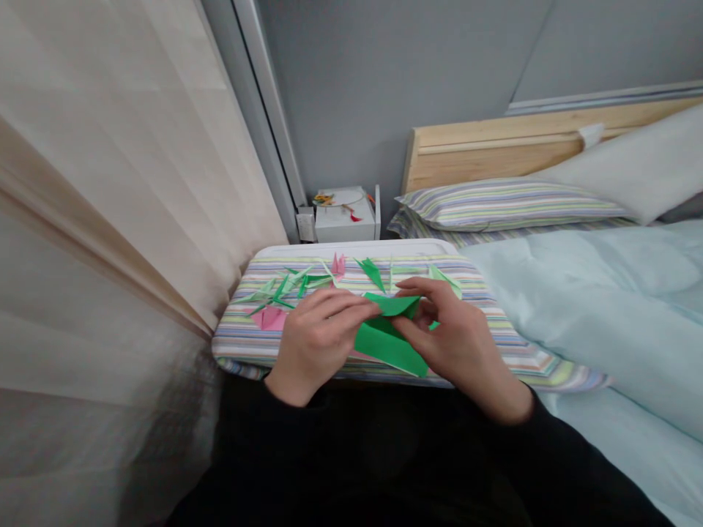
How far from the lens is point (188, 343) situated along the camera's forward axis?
36.6 centimetres

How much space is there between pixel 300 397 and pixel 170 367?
0.256 metres

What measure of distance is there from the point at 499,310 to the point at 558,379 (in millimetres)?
135

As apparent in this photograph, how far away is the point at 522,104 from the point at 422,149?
1.845ft

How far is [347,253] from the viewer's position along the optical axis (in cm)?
56.4

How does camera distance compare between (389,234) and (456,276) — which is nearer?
(456,276)

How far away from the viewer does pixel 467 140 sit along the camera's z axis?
1075mm

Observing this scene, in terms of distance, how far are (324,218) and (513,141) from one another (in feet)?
3.088

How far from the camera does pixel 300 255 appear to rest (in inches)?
21.94

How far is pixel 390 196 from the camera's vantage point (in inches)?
57.23

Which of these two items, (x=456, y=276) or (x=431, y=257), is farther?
(x=431, y=257)

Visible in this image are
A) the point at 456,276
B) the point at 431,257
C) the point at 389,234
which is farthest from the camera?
the point at 389,234

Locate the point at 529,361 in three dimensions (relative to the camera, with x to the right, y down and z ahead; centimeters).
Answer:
(24.9, 18.5, 35.7)

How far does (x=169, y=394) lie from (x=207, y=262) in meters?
0.264

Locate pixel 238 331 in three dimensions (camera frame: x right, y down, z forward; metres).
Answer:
(-0.198, 0.160, 0.388)

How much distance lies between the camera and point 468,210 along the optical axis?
2.963 ft

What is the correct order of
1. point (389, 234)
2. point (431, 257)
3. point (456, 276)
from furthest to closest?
1. point (389, 234)
2. point (431, 257)
3. point (456, 276)

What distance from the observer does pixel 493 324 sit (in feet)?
1.297

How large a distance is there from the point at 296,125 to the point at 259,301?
3.984 ft

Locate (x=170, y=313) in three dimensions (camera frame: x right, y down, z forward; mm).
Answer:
(-261, 97, 308)

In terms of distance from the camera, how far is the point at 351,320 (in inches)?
7.99

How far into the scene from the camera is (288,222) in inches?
38.94
